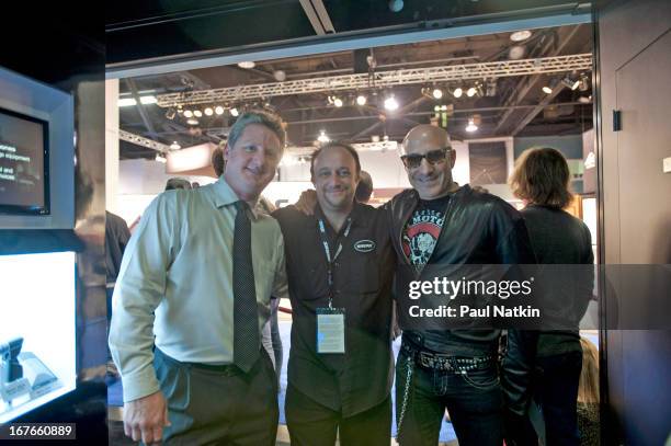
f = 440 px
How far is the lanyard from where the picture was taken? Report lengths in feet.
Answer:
4.2 ft
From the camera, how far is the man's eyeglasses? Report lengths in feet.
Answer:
4.1 ft
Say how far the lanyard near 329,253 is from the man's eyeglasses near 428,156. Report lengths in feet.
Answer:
1.3 ft
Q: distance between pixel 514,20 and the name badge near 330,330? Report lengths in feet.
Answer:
3.5 ft
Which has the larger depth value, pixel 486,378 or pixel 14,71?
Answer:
Pixel 486,378
